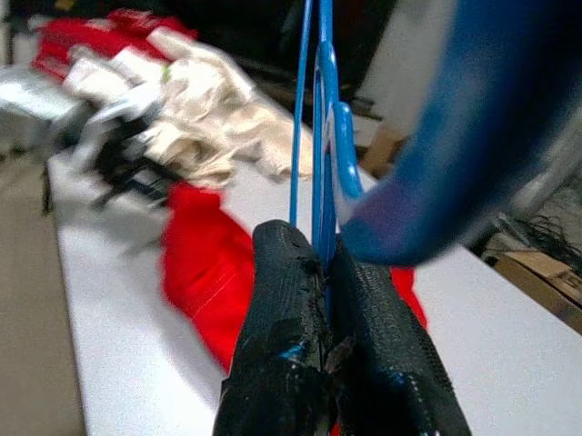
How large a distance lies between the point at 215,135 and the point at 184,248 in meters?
0.398

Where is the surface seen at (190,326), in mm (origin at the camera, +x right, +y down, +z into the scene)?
(-95, 102, 338)

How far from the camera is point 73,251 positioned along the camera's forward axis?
37.2 centimetres

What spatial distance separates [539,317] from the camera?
61.1 cm

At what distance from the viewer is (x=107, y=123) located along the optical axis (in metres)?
0.315

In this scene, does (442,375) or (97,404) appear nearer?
(442,375)

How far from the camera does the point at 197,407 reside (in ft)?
0.914

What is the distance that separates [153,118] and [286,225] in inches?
11.58

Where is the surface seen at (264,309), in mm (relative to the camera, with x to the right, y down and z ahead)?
(-5, 16, 65)

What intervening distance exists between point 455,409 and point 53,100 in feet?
1.294

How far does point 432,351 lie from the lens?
2.43 inches

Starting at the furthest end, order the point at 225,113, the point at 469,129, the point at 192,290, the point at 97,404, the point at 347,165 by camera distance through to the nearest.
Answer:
the point at 225,113 > the point at 192,290 > the point at 97,404 > the point at 347,165 > the point at 469,129

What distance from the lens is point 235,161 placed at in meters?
0.674

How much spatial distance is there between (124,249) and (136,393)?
0.564ft

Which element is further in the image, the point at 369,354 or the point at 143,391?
the point at 143,391

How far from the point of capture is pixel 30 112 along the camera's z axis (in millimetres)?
317

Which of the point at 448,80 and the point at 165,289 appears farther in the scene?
the point at 165,289

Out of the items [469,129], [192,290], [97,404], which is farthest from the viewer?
[192,290]

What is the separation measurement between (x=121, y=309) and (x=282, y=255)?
30.8 centimetres

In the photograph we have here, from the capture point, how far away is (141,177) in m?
0.363

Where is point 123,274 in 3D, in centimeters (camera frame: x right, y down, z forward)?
(-17.1, 5.9, 36.9)

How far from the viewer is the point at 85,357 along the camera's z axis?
0.924 feet

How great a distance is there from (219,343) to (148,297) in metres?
0.102
